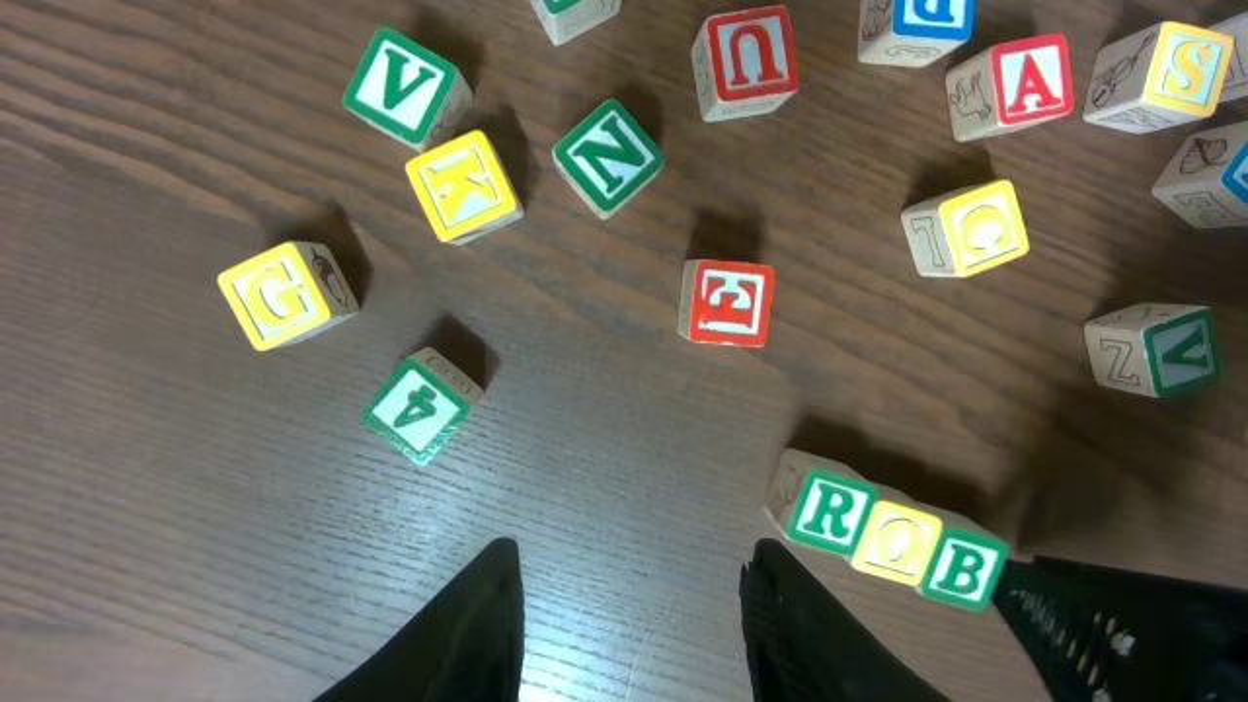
Q: Suppose the yellow block near (899, 543) gets flicked horizontally so it leaves the picture as soon as possible. Does it go left or right?
A: Right.
Q: If the image were rotated a full 360 degrees, which side would the yellow block near (899, 543) be on, right or left?
A: Right.
